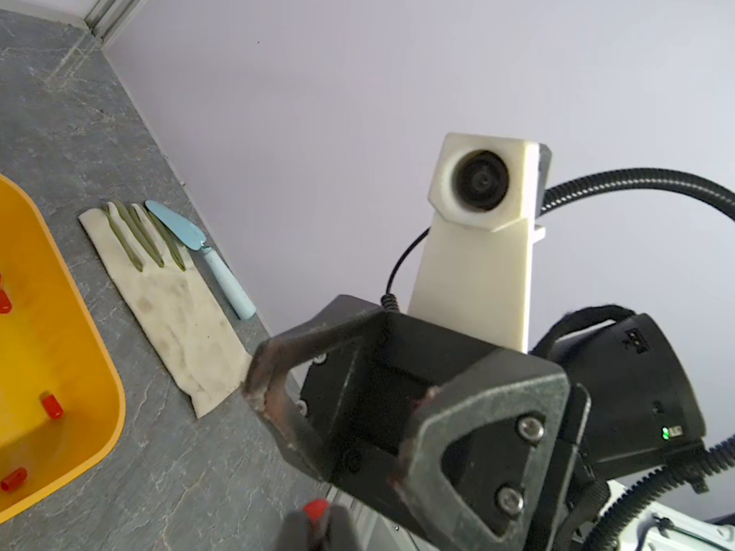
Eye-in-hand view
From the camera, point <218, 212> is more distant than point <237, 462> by 7 inches.
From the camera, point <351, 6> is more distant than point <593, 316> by 15 inches.
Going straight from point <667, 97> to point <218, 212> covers 23 inches.
